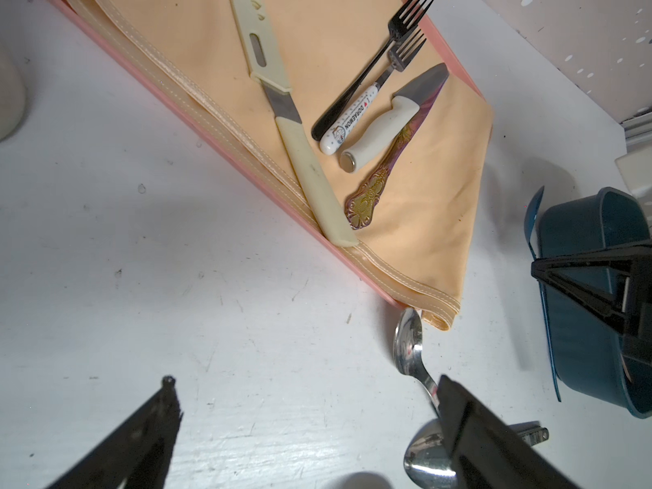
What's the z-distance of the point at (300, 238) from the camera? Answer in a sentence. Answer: The range from the camera to the point at (300, 238) is 8.2 in.
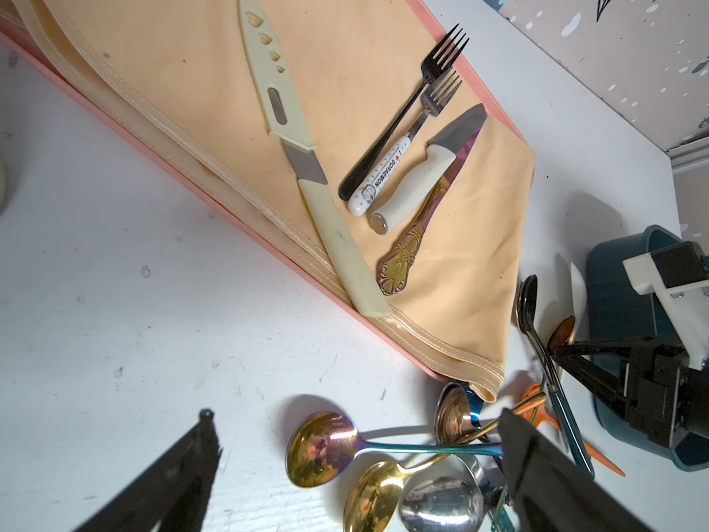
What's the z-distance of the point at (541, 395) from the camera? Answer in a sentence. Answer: The range from the camera to the point at (541, 395) is 10.7 in.
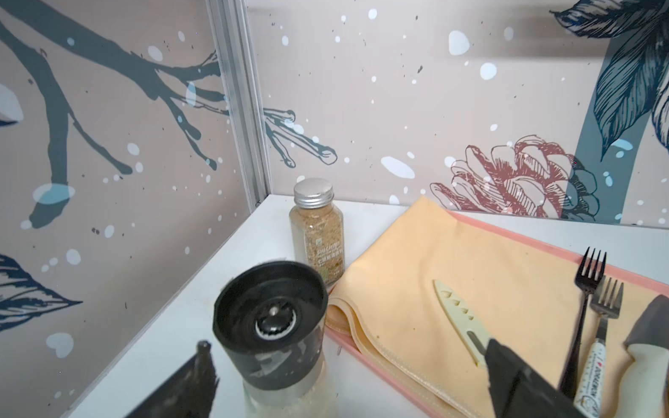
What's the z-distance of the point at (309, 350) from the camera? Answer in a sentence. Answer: The range from the camera to the point at (309, 350) is 6.0 in.
